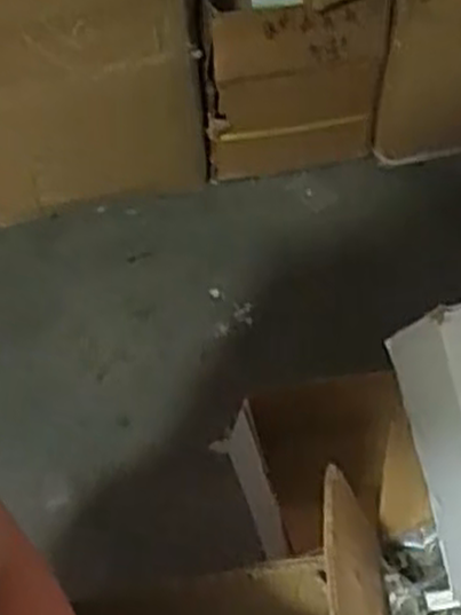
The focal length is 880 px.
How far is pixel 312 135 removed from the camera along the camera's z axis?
1723mm

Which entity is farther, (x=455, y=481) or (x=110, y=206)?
(x=110, y=206)

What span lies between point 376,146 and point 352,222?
0.156m

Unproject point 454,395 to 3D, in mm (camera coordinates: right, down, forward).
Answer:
(138, 55, 562)

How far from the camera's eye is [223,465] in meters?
1.360

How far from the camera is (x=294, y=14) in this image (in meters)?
1.582

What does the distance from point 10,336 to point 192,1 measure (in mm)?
707

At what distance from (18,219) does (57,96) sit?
29.8 cm

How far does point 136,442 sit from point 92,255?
1.336 feet

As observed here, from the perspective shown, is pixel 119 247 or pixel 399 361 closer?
pixel 399 361

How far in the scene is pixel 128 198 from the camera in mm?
1731

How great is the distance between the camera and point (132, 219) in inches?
69.40

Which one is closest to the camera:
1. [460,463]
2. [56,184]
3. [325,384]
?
[460,463]

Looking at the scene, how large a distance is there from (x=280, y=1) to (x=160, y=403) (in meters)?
0.797

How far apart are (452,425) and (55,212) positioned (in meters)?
1.329

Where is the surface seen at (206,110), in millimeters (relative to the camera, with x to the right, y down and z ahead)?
(-47, -373, 1679)

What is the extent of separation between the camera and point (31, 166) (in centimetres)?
165.0

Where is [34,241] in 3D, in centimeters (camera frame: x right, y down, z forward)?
(-40.3, -13.7, 179.7)

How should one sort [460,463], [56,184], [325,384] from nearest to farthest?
[460,463] < [325,384] < [56,184]

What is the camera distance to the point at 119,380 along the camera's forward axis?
1.637 m

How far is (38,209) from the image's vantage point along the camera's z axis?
171.7 centimetres

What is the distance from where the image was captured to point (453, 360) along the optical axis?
0.556 m
